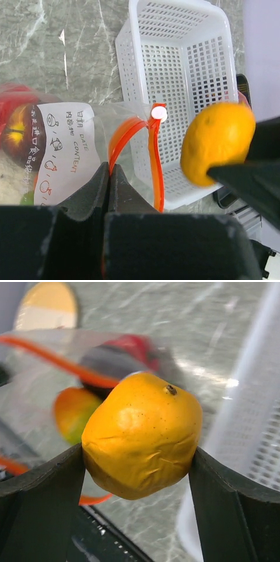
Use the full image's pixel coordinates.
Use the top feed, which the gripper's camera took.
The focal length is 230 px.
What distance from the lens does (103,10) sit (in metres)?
0.416

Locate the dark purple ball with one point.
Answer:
[20,133]

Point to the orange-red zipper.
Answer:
(121, 135)

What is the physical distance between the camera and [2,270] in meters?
0.027

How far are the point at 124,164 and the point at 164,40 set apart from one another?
283mm

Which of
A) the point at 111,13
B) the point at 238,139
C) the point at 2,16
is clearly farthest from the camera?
the point at 111,13

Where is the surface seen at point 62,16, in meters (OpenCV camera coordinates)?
(-0.128, -0.203, 0.365)

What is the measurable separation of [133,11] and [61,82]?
0.153 m

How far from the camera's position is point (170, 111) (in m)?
0.519

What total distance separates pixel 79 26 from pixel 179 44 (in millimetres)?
243

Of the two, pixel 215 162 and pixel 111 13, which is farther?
pixel 111 13

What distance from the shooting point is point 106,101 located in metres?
0.419

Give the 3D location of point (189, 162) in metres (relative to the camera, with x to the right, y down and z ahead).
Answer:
(0.048, 0.022, 0.226)

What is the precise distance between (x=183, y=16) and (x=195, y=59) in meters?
0.114

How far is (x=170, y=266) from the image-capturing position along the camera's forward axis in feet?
0.095

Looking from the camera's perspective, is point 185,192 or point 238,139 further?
point 185,192

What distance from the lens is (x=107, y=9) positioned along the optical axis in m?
0.421

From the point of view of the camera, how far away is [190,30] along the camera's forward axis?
490 millimetres

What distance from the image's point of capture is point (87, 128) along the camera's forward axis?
0.687 ft
